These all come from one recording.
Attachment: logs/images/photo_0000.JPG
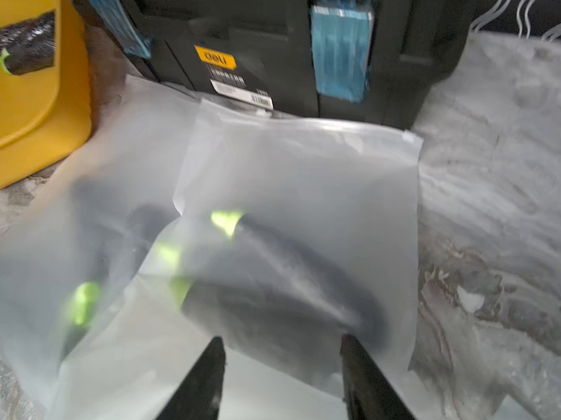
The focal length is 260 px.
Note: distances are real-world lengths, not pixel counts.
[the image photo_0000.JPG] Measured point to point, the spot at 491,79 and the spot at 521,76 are 1.2 inches apart.
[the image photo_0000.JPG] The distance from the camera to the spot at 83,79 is 15.5 inches.
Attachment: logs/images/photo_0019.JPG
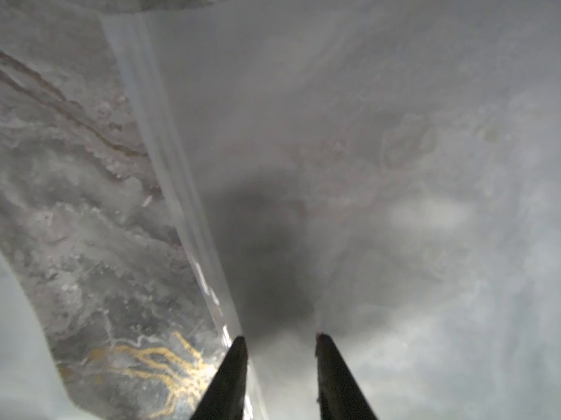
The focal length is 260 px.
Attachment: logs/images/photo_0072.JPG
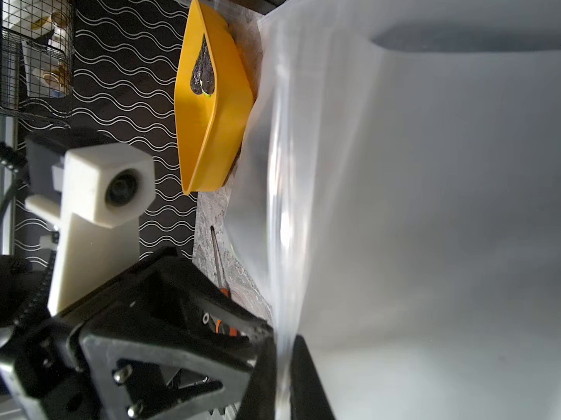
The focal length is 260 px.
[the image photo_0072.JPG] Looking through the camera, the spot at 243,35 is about 18.6 inches away.
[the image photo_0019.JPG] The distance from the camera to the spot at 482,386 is 4.2 inches.
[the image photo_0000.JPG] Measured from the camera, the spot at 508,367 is 8.0 inches away.
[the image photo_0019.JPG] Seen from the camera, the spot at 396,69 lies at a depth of 3.5 inches.
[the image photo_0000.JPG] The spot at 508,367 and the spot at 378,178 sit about 7.1 inches from each other.
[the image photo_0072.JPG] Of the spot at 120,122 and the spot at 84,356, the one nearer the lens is the spot at 84,356.
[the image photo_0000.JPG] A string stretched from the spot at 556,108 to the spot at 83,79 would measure 24.1 inches.
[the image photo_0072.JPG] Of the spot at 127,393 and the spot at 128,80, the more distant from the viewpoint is the spot at 128,80.
